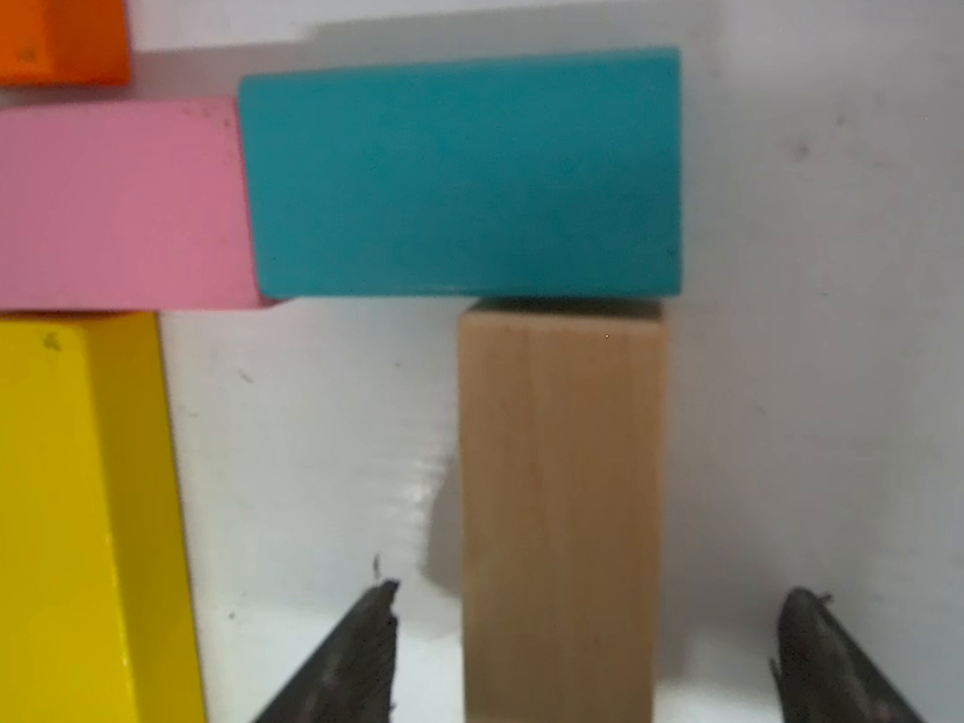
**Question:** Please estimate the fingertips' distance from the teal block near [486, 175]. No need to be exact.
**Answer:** Close to 7 cm.

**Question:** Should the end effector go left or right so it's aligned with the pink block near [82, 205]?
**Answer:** Left for the pink block near [82, 205].

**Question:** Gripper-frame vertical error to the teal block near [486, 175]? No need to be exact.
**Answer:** Move the gripper 6 cm up.

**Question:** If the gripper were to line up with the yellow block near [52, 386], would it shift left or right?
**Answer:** left

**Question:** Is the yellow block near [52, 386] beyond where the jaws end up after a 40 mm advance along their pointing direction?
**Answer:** no

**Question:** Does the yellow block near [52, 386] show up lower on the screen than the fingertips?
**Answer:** No.

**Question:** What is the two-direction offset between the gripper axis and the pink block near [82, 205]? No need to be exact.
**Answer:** Go 8 cm left and 6 cm up.

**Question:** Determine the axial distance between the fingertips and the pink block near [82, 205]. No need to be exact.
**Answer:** Looks like 2 cm.

